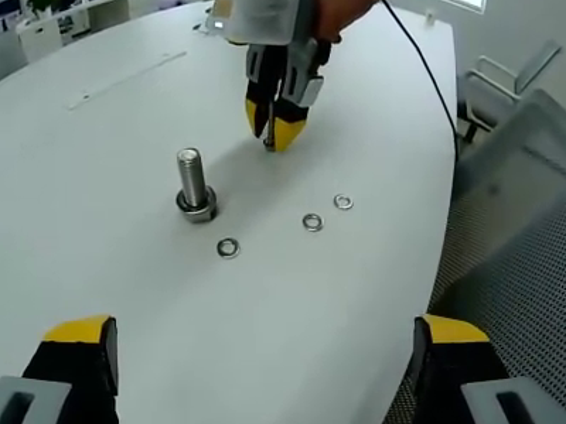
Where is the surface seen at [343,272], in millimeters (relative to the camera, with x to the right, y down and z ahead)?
(50, 50, 242)

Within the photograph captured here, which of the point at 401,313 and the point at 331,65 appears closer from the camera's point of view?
the point at 401,313

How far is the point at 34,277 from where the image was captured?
199 mm

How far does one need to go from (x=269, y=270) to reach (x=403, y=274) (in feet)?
0.38

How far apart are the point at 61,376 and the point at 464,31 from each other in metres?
2.92

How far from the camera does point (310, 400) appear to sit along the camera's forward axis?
0.17 m

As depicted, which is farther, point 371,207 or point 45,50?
point 45,50

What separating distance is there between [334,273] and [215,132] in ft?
0.77

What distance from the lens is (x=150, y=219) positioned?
0.859ft

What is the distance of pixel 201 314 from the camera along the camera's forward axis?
20.7 cm

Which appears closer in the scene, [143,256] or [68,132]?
[143,256]

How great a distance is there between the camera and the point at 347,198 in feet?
0.99

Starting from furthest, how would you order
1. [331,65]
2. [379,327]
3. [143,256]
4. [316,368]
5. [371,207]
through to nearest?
[331,65] → [371,207] → [143,256] → [379,327] → [316,368]

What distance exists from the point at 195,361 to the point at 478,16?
291.5 cm

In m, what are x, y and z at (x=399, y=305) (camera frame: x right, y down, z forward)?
(0.095, 0.077, 0.223)

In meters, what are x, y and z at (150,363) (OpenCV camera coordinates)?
(-0.089, 0.107, 0.175)

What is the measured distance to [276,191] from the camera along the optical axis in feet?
0.99

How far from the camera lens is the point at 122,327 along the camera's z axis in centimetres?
18.9

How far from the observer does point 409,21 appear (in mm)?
1146

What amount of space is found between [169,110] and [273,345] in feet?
1.17

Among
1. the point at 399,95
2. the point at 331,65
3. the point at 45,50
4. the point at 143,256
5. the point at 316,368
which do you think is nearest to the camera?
the point at 316,368

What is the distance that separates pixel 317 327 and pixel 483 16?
284.4cm

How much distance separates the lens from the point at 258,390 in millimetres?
173
